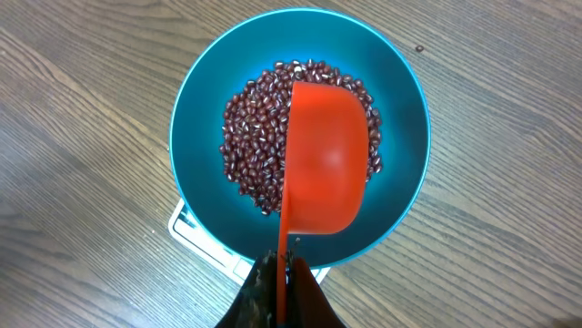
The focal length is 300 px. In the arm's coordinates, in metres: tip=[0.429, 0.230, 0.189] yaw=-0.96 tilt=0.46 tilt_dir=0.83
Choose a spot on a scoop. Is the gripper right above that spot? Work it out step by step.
Scoop: pixel (326, 153)
Spot straight below the gripper: (310, 203)
Gap right in the image: about 0.012 m
Gap up in the image: about 0.038 m
Image right, in the arm's axes = (cos(yaw), sin(yaw)) = (cos(-0.96), sin(-0.96)) = (0.574, -0.819)
Image up, in the arm's axes = (-sin(yaw), cos(yaw)) = (0.819, 0.574)
Move = gap right * image right + gap up * image up = 0.012 * (0.574, -0.819) + 0.038 * (0.819, 0.574) = (0.038, 0.012) m
Goal = tip + move = (0.429, 0.230) + (0.038, 0.012) = (0.467, 0.242) m
Distance to move = sqrt(0.038^2 + 0.012^2) = 0.040 m
Lined up (within 0.02 m)? 0.040 >= 0.02, so no
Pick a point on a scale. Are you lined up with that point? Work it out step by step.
Scale: pixel (186, 231)
Spot straight below the gripper: (310, 203)
Gap right in the image: about -0.119 m
Gap up in the image: about -0.028 m
Image right, in the arm's axes = (cos(yaw), sin(yaw)) = (cos(-0.96), sin(-0.96)) = (0.574, -0.819)
Image up, in the arm's axes = (-sin(yaw), cos(yaw)) = (0.819, 0.574)
Move = gap right * image right + gap up * image up = -0.119 * (0.574, -0.819) + (-0.028) * (0.819, 0.574) = (-0.091, 0.081) m
Goal = tip + move = (0.429, 0.230) + (-0.091, 0.081) = (0.338, 0.311) m
Distance to move = sqrt((-0.091)^2 + 0.081^2) = 0.122 m
Lined up (within 0.02 m)? 0.122 >= 0.02, so no
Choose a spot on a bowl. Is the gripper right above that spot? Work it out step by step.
Bowl: pixel (297, 33)
Spot straight below the gripper: (310, 203)
Gap right in the image: about -0.007 m
Gap up in the image: about 0.128 m
Image right, in the arm's axes = (cos(yaw), sin(yaw)) = (cos(-0.96), sin(-0.96)) = (0.574, -0.819)
Image up, in the arm's axes = (-sin(yaw), cos(yaw)) = (0.819, 0.574)
Move = gap right * image right + gap up * image up = -0.007 * (0.574, -0.819) + 0.128 * (0.819, 0.574) = (0.101, 0.079) m
Goal = tip + move = (0.429, 0.230) + (0.101, 0.079) = (0.530, 0.309) m
Distance to move = sqrt(0.101^2 + 0.079^2) = 0.128 m
Lined up (within 0.02 m)? 0.128 >= 0.02, so no
